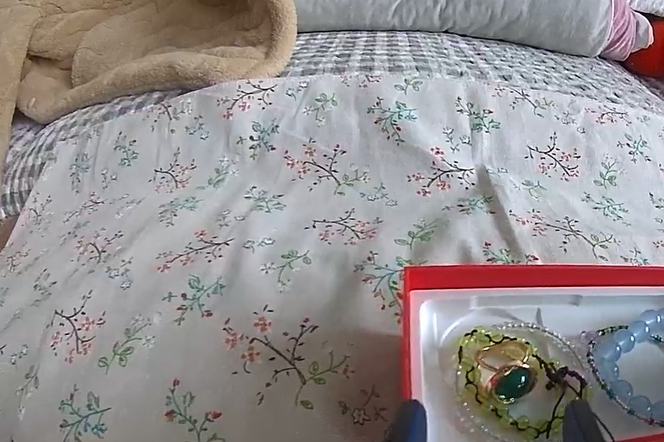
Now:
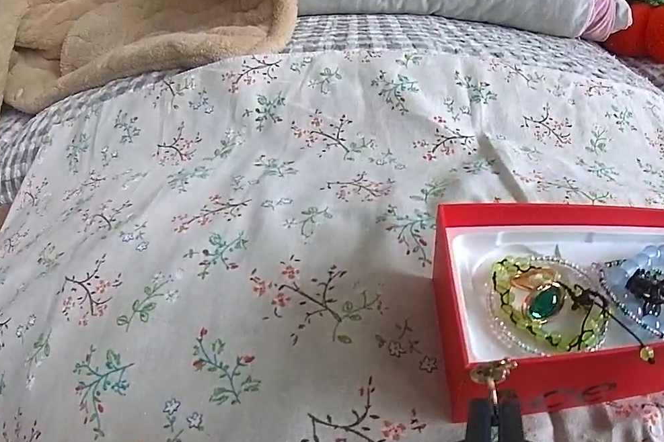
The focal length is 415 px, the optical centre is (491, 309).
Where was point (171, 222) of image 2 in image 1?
[155, 259]
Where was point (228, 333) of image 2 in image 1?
[198, 386]
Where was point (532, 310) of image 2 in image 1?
[497, 391]
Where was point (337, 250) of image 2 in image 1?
[311, 301]
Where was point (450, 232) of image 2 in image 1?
[416, 297]
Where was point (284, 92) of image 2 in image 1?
[278, 119]
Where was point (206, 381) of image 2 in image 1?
[176, 434]
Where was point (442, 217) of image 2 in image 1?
[408, 280]
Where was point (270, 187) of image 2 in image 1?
[254, 224]
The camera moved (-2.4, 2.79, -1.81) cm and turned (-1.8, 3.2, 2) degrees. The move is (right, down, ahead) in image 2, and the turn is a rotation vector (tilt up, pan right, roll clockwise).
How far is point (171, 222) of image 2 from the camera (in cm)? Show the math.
Match in image 1: (155, 259)
Lens distortion: too large to triangulate
Estimated depth ≈ 22.3 cm
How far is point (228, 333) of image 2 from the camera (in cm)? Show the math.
Match in image 1: (198, 386)
Lens distortion: too large to triangulate
Estimated depth ≈ 18.6 cm
